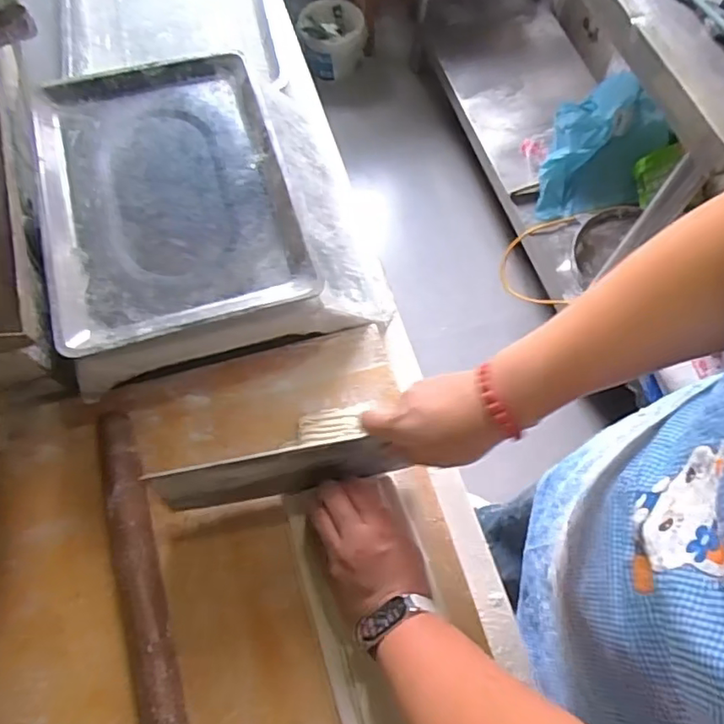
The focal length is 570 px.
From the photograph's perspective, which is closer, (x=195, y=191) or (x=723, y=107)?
(x=195, y=191)

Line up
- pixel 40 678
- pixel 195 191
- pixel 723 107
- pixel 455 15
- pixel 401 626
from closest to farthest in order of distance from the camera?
pixel 401 626 → pixel 40 678 → pixel 195 191 → pixel 723 107 → pixel 455 15

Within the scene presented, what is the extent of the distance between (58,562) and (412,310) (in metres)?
1.16

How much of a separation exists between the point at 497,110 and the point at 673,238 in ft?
4.67

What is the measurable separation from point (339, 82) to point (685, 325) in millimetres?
1730

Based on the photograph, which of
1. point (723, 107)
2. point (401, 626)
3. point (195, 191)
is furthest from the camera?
point (723, 107)

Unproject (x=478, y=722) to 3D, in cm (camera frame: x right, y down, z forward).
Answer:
(6.3, 19.4, 30.5)

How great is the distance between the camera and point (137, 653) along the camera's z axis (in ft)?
1.50

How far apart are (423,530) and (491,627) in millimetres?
114

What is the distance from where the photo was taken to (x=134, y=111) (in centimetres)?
62.3

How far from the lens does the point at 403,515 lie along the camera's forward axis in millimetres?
539

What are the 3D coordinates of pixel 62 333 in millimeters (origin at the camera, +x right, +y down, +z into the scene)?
(-265, -25, 502)

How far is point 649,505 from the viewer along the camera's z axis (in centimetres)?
30.6

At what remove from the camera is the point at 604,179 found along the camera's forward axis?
4.640 ft

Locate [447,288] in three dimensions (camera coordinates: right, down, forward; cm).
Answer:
(24.0, -20.7, 158.9)

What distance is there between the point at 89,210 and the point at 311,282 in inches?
9.50

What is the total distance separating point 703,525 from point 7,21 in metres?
0.73

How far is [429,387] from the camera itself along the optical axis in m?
0.46

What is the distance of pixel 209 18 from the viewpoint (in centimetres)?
81.5

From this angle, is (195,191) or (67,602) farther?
(195,191)

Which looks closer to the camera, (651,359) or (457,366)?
(651,359)

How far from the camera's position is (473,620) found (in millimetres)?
501

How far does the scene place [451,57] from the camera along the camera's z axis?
1.83 meters
